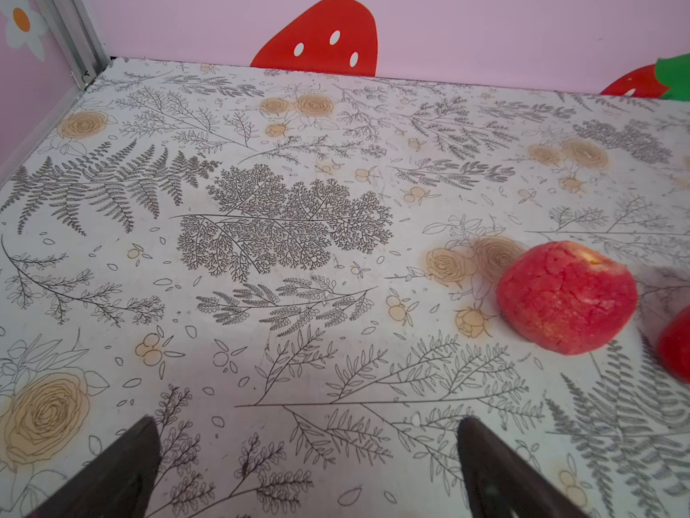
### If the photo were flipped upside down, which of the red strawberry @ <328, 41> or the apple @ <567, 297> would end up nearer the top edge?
the apple

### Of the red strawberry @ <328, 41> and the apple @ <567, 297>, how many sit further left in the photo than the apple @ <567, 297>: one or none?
one

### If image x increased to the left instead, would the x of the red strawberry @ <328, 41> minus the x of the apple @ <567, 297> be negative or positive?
positive

